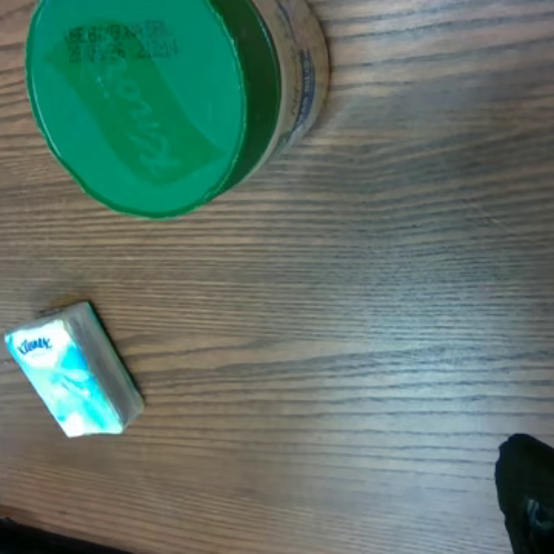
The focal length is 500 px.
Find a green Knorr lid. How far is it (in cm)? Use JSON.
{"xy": [156, 70], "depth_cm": 12.1}
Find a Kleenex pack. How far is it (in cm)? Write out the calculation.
Position in the image: (63, 351)
Endpoints: (45, 319), (108, 433)
Apparent span = sqrt((108 - 45)^2 + (433 - 319)^2) = 130 px
True span ≈ 7.6 cm
Distance from the camera = focal length * true span / apparent span = 500 * 7.6 / 130 = 29.2 cm
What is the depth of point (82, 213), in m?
0.258
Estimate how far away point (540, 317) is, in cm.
19.7
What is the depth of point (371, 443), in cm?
25.6
